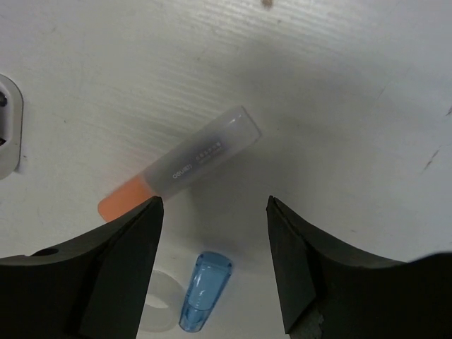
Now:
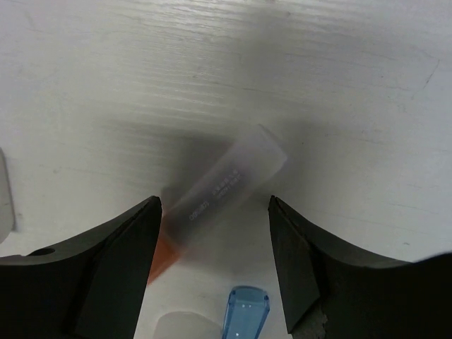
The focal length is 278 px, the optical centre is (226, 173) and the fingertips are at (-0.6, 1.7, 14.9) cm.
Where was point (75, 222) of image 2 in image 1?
[72, 171]
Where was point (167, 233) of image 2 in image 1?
[147, 183]
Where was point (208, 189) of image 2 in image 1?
[193, 155]
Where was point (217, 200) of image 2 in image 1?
[198, 164]
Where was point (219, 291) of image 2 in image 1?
[188, 254]
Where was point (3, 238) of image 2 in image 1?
[4, 176]
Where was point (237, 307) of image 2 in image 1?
[203, 268]
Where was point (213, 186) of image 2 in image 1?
[198, 153]
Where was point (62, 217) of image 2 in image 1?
[62, 164]
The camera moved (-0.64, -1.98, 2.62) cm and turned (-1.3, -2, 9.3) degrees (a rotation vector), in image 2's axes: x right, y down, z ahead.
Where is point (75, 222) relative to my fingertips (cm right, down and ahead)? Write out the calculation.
Match in image 1: (72, 171)
Lens distortion: small
With the camera's turn undone = (72, 171) rotated by (1.3, 2, -9.3) degrees = (86, 188)
Disparity in y = 188 - 222 = -34 px
Pixels from centre = 188 - 173 = 15 px
Depth = (focal length · move down - pixels from centre · move ahead) / disparity = (278 · (-1.98) - 15 · 2.62) / (-34) = (-550.44 - 39.3) / (-34) = -589.74 / (-34) = 17.3 cm
Right of the camera = (x - centre x) · depth / focal length = (75 - 226) · 17.3 / 278 = -9.4 cm
Down from the camera = (y - centre y) · depth / focal length = (222 - 173) · 17.3 / 278 = 3.0 cm
Offset = (right, down, depth) - fingertips = (-9.4, 3.0, 17.3) - (-0.6, 1.7, 14.9) = (-8.8, 1.3, 2.4) cm
Between the fingers? no
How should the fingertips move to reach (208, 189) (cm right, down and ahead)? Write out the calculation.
Match in image 1: (193, 155)
Lens distortion: small
With the camera's turn undone = (193, 155) rotated by (1.3, 2, -9.3) degrees = (200, 154)
Disparity in y = 154 - 189 = -35 px
Pixels from centre = 154 - 173 = -19 px
Depth = (focal length · move down - pixels from centre · move ahead) / disparity = (278 · (-1.98) - (-19) · 2.62) / (-35) = (-550.44 - (-49.78)) / (-35) = -500.66 / (-35) = 14.3 cm
Right of the camera = (x - centre x) · depth / focal length = (208 - 226) · 14.3 / 278 = -0.9 cm
Down from the camera = (y - centre y) · depth / focal length = (189 - 173) · 14.3 / 278 = 0.8 cm
Offset = (right, down, depth) - fingertips = (-0.9, 0.8, 14.3) - (-0.6, 1.7, 14.9) = (-0.3, -0.9, -0.6) cm
Between the fingers? maybe
